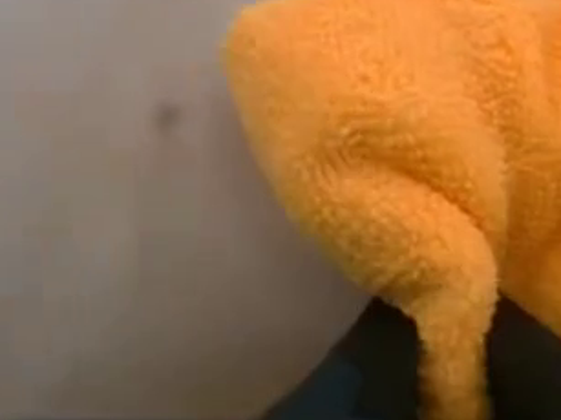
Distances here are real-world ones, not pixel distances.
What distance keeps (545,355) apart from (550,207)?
0.03 meters

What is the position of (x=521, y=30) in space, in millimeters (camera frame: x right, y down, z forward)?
(40, -30, 94)

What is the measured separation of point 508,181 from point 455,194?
13 mm

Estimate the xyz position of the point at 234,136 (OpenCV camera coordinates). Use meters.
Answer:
(-0.008, -0.013, 0.108)

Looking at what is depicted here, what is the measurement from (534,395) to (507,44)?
5.7 centimetres

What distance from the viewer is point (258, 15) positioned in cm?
9.8

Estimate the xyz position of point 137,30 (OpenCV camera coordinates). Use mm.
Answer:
(-24, -31, 109)

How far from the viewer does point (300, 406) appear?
0.06 m

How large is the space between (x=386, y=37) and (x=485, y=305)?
44mm

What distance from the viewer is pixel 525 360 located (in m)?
0.07

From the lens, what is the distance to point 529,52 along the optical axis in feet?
0.31

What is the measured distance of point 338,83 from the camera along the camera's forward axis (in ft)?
0.29

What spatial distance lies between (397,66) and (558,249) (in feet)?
0.14

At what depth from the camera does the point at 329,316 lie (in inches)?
4.05

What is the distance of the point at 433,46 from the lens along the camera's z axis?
0.09m

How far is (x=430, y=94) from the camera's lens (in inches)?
3.51

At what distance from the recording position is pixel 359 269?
0.09m
